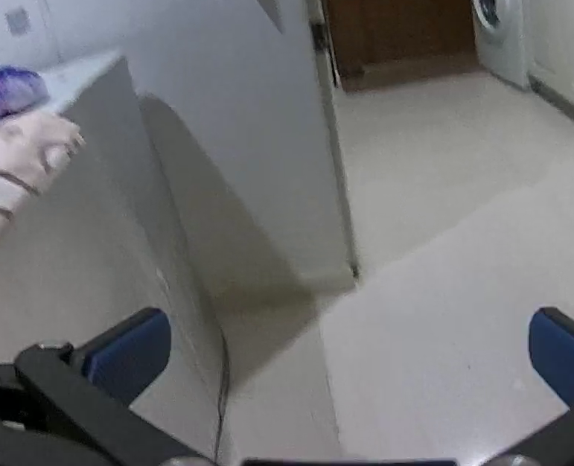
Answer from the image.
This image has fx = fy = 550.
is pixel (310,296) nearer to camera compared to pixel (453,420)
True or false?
False

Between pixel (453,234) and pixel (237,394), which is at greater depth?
Pixel (453,234)

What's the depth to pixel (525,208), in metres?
1.67 meters

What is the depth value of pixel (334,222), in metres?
1.44 meters

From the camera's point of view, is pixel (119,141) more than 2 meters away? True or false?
False

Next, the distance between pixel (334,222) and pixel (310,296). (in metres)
0.24 meters

